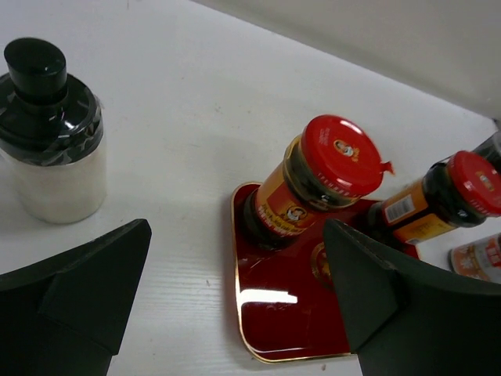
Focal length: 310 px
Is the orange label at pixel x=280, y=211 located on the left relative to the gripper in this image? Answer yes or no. No
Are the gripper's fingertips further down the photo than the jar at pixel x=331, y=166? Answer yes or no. Yes
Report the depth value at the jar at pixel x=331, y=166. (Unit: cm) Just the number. 19.8
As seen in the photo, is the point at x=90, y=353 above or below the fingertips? Below
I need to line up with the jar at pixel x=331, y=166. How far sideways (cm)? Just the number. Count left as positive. -6.1
